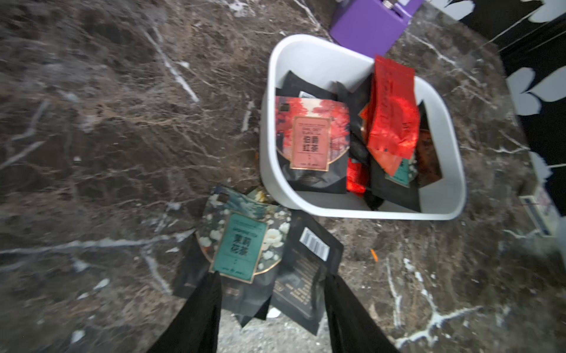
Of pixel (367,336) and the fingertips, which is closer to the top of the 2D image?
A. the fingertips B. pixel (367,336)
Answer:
A
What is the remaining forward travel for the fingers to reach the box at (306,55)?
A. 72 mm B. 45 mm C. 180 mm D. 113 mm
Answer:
C
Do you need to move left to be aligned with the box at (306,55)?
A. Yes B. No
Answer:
B
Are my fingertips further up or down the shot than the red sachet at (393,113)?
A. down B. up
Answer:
A
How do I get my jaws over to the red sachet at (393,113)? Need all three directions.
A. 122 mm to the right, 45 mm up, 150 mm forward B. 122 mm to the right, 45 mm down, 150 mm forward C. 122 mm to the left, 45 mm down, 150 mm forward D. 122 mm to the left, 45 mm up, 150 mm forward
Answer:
A
